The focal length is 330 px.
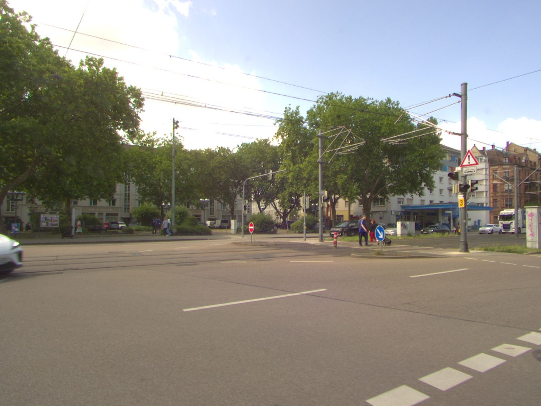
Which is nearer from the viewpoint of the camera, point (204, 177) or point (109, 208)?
point (204, 177)

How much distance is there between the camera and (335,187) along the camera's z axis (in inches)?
1838

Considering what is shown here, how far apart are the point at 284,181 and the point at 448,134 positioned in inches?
2164

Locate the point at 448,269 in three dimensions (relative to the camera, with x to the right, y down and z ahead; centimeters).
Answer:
(552, 199, 1017)

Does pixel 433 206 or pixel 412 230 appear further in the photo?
pixel 433 206

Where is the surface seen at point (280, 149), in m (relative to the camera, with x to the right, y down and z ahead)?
(2.21, -11.30, 72.68)

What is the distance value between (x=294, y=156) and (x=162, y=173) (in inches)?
911

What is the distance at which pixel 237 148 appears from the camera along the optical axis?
76.1 m

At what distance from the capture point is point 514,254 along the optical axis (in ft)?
47.9

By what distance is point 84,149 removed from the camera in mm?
28983

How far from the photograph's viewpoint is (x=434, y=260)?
12.3 m

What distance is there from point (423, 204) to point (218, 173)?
46737 millimetres

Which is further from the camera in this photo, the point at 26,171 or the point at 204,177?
the point at 204,177

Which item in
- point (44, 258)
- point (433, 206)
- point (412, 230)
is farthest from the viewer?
point (433, 206)

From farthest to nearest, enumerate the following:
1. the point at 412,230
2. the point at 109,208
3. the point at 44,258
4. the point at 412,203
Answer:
the point at 109,208
the point at 412,203
the point at 412,230
the point at 44,258

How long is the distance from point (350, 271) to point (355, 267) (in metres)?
0.68

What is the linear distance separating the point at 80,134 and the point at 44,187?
1351 centimetres

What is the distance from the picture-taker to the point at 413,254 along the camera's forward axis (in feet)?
44.7

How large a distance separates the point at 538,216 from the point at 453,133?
6097 millimetres

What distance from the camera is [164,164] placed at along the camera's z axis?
56758 millimetres

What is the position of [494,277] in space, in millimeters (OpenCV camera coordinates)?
(6237, 1982, 9070)

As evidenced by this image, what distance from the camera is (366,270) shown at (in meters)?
9.68

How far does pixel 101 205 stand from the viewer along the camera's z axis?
7738 cm
